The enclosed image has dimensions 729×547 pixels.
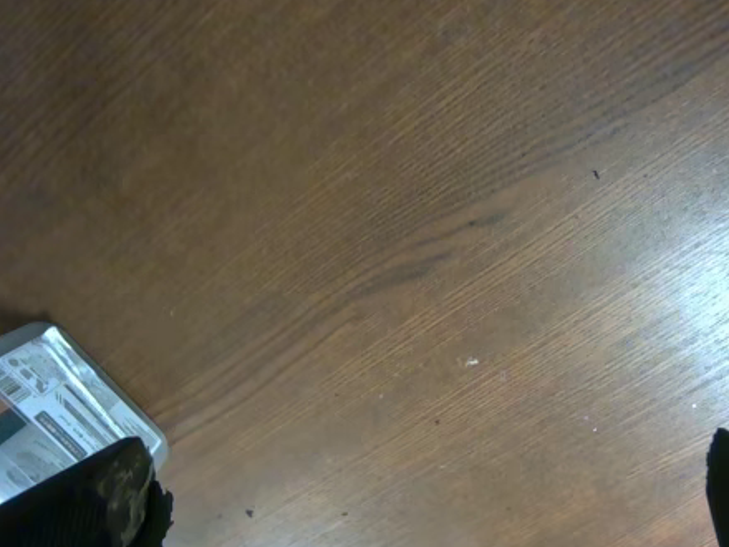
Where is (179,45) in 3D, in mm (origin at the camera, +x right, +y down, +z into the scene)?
(-92, -115, 277)

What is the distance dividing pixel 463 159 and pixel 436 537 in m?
0.24

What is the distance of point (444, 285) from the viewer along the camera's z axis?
0.30 metres

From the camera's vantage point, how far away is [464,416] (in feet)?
1.04

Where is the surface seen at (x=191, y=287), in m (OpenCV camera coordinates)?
(-0.097, 0.008, 0.313)

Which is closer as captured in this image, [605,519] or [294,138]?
[294,138]

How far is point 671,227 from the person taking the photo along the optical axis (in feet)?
0.90

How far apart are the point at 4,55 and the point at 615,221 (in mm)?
329

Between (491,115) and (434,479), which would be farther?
(434,479)

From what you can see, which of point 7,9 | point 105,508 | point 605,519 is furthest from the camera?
point 605,519

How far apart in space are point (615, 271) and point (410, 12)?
17.2cm

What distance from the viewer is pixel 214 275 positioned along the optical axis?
31.0cm

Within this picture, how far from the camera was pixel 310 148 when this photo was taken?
0.932 ft

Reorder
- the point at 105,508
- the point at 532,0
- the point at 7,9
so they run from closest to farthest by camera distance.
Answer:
the point at 105,508 < the point at 532,0 < the point at 7,9

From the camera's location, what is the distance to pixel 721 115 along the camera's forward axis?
255 mm

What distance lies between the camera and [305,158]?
286 mm

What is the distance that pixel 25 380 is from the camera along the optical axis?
0.28m

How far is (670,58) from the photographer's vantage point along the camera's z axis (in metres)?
0.25

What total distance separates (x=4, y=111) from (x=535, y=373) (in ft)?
1.06

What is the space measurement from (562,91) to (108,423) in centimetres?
30.1

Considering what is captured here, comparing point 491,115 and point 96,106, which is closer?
point 491,115

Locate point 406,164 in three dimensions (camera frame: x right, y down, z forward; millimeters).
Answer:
(23, -57, 280)

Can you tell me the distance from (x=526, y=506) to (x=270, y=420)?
0.17m
